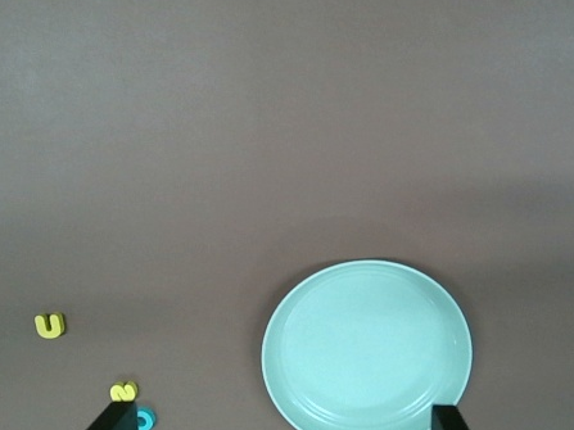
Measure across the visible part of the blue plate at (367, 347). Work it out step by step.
Actual size ≈ 19.9 cm
Opposite edges: (294, 426), (437, 284)
Size in pixels = √((437 - 294)² + (426 - 284)²) = 202 px
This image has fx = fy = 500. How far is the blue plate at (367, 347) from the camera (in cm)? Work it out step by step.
Depth = focal length × actual size / size in pixels = 500 × 19.9 / 202 = 49.3 cm
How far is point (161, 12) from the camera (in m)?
0.423
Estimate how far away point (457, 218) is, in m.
0.463
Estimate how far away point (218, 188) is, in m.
0.457
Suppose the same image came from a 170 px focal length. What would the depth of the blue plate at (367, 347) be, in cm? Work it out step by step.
Depth = focal length × actual size / size in pixels = 170 × 19.9 / 202 = 16.7 cm
